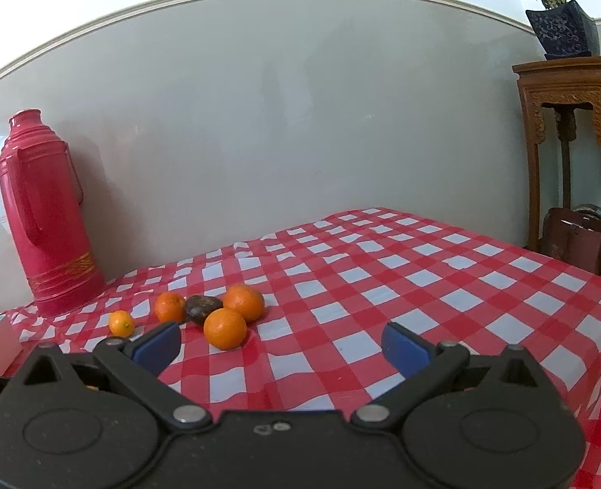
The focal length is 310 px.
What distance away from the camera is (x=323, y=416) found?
57 millimetres

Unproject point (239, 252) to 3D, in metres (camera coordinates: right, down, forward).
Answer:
(-0.107, 0.013, 0.537)

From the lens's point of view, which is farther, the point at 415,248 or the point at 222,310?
the point at 415,248

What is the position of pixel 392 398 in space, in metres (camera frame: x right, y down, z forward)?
(0.021, 0.034, 0.062)

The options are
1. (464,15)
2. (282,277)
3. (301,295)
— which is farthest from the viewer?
(464,15)

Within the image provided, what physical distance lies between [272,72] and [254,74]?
36mm

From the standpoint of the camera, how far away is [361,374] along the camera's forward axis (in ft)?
0.681

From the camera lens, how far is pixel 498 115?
0.743 meters

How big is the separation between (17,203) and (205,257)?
0.358 meters

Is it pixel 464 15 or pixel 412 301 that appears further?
pixel 464 15

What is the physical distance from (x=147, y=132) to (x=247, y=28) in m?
0.298

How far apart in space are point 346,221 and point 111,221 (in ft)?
1.551

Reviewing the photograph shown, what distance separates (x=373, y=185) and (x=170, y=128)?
447 mm

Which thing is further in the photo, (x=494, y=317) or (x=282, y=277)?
(x=282, y=277)

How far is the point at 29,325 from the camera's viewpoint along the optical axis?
1.198 ft

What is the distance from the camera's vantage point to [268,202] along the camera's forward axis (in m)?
0.620

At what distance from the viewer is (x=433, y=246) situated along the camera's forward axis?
1.304 ft

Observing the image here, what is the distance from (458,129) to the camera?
0.709 m

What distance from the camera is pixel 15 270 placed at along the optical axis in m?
0.479

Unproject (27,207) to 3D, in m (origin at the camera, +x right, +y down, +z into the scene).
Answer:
(-0.414, -0.060, 0.335)

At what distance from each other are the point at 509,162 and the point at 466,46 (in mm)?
375

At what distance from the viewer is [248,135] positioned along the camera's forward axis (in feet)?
1.902

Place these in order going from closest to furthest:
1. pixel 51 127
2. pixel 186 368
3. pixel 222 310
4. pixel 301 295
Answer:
1. pixel 186 368
2. pixel 222 310
3. pixel 301 295
4. pixel 51 127
